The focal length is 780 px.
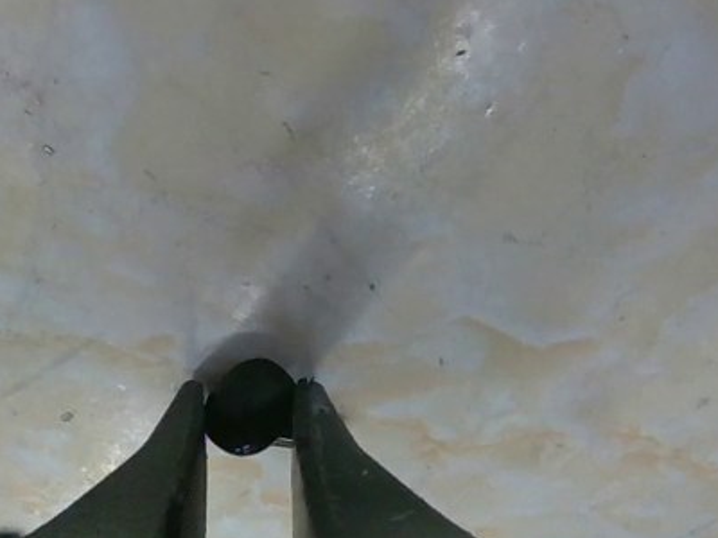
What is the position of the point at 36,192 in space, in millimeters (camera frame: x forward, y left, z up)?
(120, 52, 12)

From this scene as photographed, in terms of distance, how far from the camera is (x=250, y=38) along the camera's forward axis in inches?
4.44

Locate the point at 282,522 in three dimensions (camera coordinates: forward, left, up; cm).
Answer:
(17.2, 1.7, -5.7)

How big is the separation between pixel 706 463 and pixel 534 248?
76 mm

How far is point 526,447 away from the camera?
0.169m

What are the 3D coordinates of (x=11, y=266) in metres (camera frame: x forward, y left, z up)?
(0.127, 0.060, 0.001)

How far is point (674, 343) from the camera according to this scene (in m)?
0.158

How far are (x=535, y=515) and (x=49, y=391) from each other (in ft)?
0.368

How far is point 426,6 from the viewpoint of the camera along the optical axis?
0.376 feet

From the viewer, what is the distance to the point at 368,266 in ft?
0.451

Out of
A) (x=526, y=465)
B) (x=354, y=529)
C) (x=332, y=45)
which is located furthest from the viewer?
(x=526, y=465)

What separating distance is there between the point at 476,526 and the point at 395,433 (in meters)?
0.038

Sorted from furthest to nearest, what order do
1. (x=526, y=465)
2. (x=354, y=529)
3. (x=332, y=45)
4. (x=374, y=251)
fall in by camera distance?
1. (x=526, y=465)
2. (x=374, y=251)
3. (x=332, y=45)
4. (x=354, y=529)

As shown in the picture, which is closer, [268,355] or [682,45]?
[682,45]

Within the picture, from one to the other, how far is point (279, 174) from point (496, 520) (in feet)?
0.334

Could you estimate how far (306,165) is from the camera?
0.125m

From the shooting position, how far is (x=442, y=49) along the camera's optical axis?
4.66 inches

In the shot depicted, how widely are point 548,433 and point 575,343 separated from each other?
2.4 cm

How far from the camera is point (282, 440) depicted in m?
0.152

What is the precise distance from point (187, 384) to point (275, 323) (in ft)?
0.066

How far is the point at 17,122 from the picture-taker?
0.113 m

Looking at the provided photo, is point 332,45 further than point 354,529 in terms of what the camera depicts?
Yes

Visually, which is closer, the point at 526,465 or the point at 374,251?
the point at 374,251
